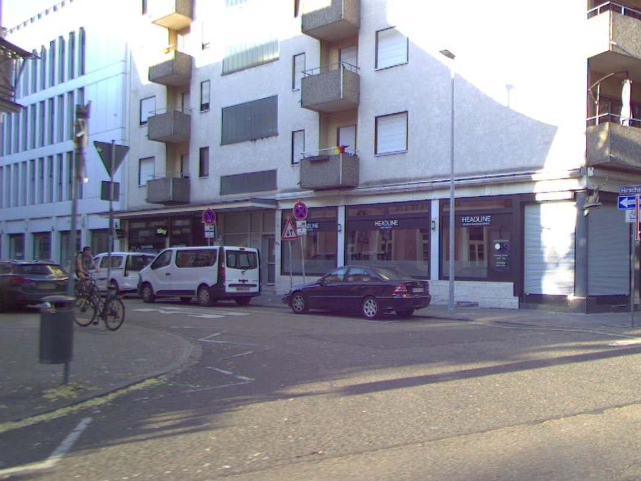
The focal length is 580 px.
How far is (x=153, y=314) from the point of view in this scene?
16190mm

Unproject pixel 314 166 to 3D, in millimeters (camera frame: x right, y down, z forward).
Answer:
(-174, -2649, 21873)

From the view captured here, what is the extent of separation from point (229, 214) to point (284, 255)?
6975mm

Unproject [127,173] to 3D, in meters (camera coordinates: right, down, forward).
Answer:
(-10.07, -3.41, 32.70)

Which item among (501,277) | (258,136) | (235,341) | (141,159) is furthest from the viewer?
(141,159)

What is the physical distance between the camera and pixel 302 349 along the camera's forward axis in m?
10.0

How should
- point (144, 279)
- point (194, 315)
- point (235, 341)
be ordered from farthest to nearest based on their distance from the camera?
point (144, 279) > point (194, 315) > point (235, 341)

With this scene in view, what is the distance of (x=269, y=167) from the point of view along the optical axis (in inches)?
991

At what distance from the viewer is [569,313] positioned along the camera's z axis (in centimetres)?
1526

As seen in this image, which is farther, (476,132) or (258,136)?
(258,136)

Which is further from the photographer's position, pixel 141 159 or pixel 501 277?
pixel 141 159

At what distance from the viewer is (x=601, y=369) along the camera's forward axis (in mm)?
7654

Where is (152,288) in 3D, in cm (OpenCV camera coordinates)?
(-590, 164, 2176)

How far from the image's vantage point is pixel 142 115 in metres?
32.0

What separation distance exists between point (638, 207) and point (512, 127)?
5249 millimetres

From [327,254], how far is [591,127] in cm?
1353

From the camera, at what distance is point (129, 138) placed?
32738mm

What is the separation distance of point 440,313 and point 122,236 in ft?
72.0

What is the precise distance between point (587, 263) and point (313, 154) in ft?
33.5

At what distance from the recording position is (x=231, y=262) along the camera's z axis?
21.8 metres

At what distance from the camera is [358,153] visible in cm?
2163

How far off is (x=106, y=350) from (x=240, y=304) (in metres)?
10.4

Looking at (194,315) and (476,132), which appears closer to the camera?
(194,315)
